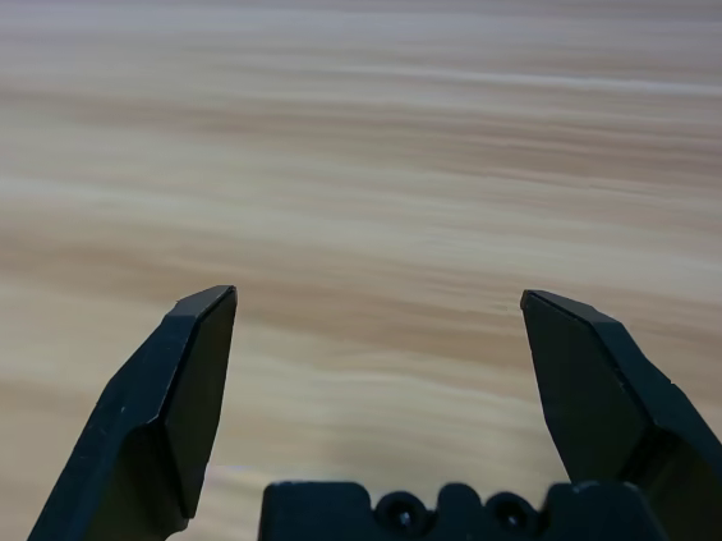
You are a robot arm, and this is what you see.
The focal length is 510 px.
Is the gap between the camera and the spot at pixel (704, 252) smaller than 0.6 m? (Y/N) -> Y
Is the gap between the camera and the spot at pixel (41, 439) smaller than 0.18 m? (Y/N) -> N
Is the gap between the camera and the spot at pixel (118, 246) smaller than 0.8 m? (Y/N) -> Y
